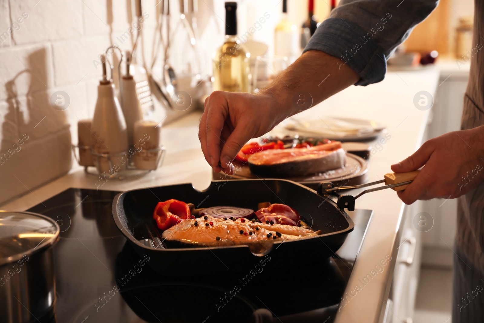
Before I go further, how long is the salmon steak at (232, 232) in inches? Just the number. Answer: 7.1
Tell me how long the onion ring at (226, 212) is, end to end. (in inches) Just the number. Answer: 2.8
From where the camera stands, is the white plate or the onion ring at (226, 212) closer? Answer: onion ring
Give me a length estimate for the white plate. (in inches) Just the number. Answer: 8.0
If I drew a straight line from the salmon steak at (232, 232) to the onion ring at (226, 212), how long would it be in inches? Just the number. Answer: 4.0
